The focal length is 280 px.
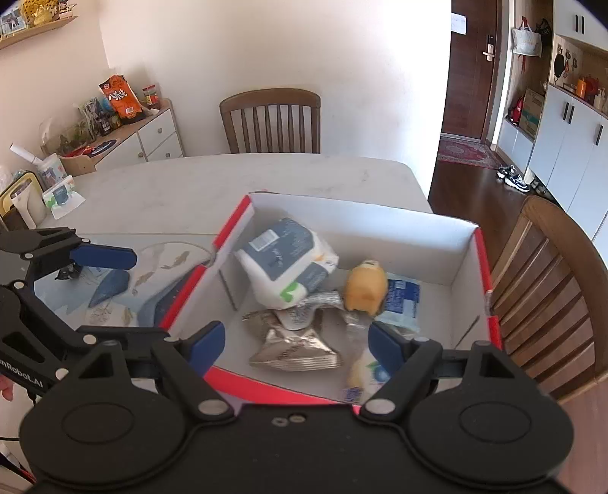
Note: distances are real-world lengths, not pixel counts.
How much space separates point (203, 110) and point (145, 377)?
55.33 inches

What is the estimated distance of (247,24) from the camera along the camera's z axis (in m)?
0.86

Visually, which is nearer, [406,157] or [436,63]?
[436,63]

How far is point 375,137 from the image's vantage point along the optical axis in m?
1.19

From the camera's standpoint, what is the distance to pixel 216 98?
1131mm

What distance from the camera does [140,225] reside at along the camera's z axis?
50.2 cm

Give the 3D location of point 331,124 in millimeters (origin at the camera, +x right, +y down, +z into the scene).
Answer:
(154, -617, 1178)

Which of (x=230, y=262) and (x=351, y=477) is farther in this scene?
(x=230, y=262)

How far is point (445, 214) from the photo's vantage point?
5.413 feet

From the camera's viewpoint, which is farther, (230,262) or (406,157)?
(406,157)

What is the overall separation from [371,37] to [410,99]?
1.066ft

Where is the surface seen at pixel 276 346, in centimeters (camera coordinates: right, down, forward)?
(-2.1, 8.5, 27.0)

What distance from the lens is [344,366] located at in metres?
0.28

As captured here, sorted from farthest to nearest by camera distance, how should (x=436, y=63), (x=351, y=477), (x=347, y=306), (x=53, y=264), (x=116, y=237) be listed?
(x=436, y=63)
(x=116, y=237)
(x=347, y=306)
(x=53, y=264)
(x=351, y=477)

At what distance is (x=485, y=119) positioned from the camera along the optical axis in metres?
2.25

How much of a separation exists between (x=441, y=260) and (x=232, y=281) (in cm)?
25.5

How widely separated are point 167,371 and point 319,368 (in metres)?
0.23

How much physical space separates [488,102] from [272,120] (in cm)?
251.5

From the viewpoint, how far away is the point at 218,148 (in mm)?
1330

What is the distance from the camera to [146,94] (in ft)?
3.39

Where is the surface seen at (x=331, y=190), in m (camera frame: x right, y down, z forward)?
(0.065, -0.133, 0.524)

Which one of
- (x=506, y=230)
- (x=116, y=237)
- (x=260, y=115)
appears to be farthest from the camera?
(x=506, y=230)

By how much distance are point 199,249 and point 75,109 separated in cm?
110.2
